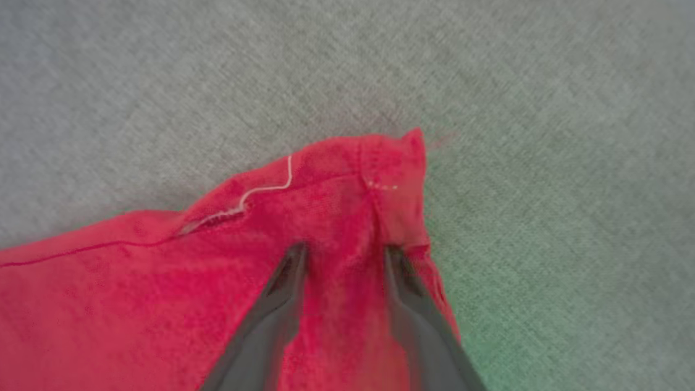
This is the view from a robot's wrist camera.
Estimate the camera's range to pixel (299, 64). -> 9.5 centimeters
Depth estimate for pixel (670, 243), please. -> 9.6 centimeters
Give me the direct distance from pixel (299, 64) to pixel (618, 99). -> 10.0 centimeters
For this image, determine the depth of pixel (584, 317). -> 9.9 centimeters
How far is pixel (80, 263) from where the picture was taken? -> 9.1 centimeters
